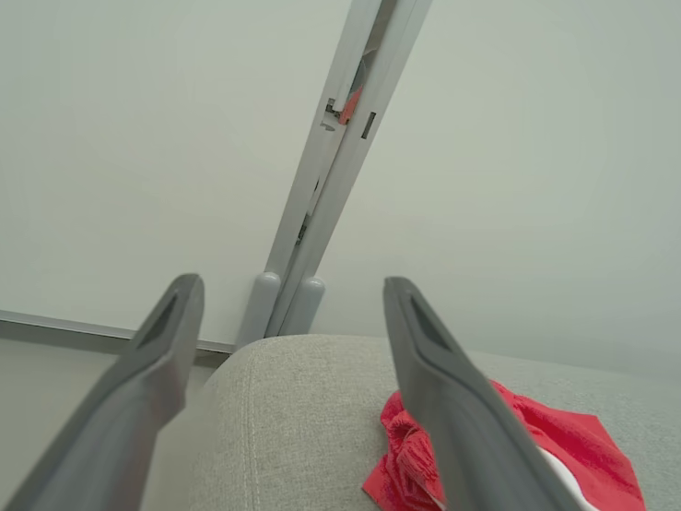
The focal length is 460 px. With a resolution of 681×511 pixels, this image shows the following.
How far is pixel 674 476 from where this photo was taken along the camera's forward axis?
389mm

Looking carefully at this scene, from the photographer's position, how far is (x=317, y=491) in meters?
0.286

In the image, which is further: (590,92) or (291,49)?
(590,92)

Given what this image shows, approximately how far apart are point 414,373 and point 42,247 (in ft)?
2.204

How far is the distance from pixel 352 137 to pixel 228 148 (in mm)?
162

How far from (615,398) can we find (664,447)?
6.1cm

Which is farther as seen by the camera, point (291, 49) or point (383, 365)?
point (291, 49)

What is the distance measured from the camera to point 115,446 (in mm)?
63

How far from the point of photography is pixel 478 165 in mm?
661

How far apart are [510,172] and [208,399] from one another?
51.5 cm

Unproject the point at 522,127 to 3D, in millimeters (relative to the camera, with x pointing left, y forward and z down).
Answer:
(-235, 640, -167)

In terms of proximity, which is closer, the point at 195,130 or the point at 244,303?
the point at 195,130

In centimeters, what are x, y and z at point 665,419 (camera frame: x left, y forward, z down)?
(-31.5, 46.6, 16.0)

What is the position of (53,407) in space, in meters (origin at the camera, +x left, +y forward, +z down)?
(0.434, 0.622, 0.229)

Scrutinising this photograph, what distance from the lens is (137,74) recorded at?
514 mm

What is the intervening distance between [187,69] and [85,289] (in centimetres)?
36.0

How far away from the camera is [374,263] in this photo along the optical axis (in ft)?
2.373

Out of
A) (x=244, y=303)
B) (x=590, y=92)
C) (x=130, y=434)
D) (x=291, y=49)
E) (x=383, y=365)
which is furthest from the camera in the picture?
(x=244, y=303)

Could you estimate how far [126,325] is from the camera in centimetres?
69.0

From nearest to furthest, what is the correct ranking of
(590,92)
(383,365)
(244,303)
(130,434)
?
(130,434) → (383,365) → (590,92) → (244,303)

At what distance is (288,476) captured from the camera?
0.967ft

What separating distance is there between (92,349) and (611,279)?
35.21 inches

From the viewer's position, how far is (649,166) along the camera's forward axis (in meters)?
0.702
